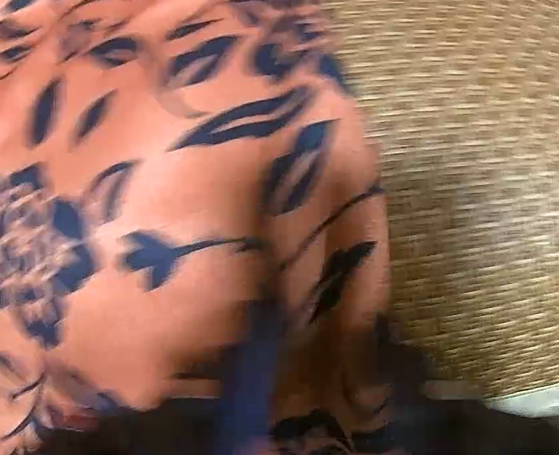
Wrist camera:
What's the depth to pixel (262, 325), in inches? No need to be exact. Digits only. 4
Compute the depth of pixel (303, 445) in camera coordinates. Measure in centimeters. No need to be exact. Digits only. 10
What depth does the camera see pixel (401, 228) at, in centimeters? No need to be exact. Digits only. 12
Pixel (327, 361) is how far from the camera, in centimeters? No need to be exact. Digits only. 11
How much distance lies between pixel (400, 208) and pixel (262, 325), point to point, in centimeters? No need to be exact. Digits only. 6
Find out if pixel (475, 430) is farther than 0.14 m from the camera no
